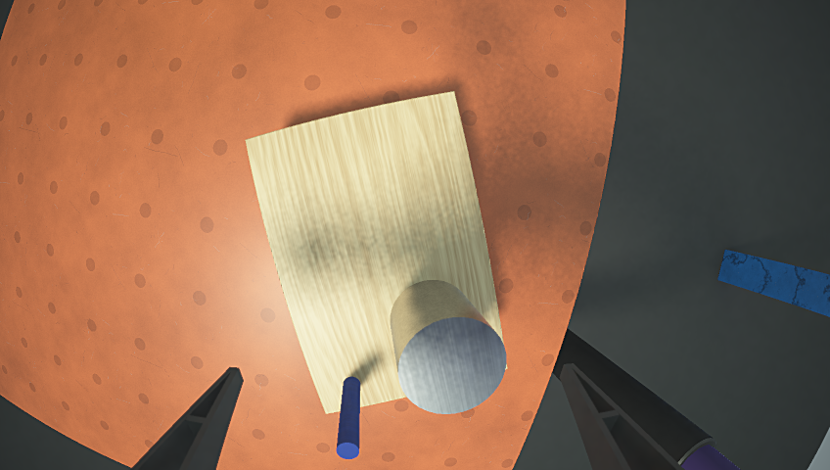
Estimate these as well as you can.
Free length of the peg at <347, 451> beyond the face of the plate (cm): 6.0
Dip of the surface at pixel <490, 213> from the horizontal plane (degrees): 0
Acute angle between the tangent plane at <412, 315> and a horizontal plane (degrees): 90
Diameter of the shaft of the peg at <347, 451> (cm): 1.0
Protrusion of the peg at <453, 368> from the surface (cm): 5.8
